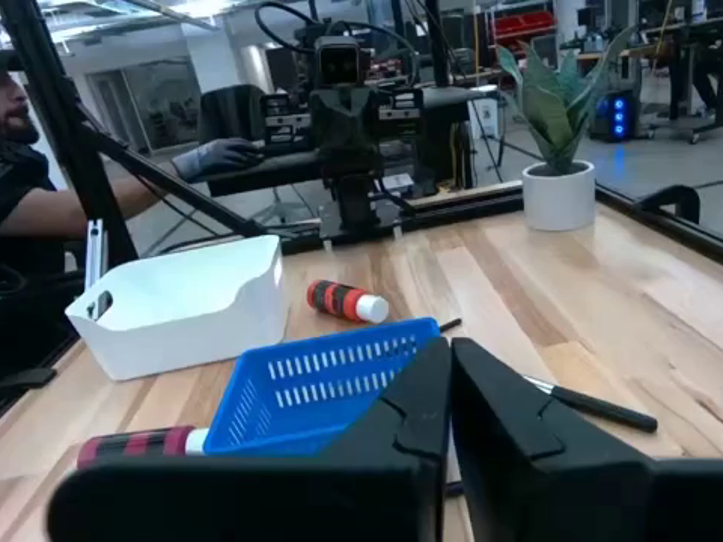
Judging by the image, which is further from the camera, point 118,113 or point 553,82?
point 118,113

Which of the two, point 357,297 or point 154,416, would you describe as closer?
point 154,416

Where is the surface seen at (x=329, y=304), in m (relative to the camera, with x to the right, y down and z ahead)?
(-0.034, 0.036, 0.531)

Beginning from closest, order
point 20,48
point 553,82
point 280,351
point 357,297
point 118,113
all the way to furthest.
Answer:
1. point 280,351
2. point 357,297
3. point 553,82
4. point 20,48
5. point 118,113

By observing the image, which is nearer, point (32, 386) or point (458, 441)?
point (458, 441)

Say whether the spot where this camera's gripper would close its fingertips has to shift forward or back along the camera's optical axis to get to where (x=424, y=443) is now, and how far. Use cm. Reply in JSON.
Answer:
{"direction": "back", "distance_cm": 4.7}

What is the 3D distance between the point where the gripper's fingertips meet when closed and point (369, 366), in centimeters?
28.5

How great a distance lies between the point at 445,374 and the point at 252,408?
30.7 centimetres

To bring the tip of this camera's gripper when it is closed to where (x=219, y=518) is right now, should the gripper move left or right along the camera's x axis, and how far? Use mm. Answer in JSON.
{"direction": "left", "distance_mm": 31}

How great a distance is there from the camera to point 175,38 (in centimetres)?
402.5

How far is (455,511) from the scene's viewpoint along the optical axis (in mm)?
281

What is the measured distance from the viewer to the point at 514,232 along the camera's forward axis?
0.67m

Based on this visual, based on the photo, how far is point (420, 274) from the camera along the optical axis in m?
0.60

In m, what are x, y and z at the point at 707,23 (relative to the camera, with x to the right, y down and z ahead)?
(2.796, -2.010, 3.708)

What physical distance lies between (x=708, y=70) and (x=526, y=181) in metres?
4.54

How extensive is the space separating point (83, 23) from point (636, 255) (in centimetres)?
455.8

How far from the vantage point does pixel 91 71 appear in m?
4.04

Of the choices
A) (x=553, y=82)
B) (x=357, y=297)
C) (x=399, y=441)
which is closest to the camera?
(x=399, y=441)

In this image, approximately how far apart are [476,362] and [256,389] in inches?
12.49

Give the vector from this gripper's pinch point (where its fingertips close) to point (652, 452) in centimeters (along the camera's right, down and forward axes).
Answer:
(16.0, 9.3, 17.8)

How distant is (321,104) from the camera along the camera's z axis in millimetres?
526

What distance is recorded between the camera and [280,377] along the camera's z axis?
39.0 cm

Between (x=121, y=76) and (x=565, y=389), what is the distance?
4.58 m

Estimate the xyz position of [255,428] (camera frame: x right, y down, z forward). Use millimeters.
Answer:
(-75, 113, 358)

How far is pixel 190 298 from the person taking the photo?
0.61m

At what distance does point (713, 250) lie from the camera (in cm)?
48.5

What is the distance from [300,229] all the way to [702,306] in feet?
1.88
